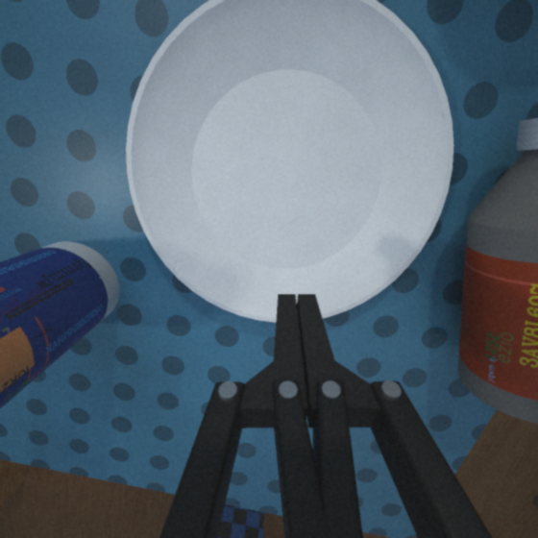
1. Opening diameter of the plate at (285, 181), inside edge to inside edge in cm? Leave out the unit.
17.3
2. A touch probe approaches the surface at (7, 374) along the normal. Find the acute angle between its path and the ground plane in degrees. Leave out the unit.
0
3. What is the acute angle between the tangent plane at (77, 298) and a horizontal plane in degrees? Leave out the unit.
90
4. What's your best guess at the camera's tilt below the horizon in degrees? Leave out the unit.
70
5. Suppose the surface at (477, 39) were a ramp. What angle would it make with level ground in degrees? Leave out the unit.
0
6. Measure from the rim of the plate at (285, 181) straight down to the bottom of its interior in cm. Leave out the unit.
1.4
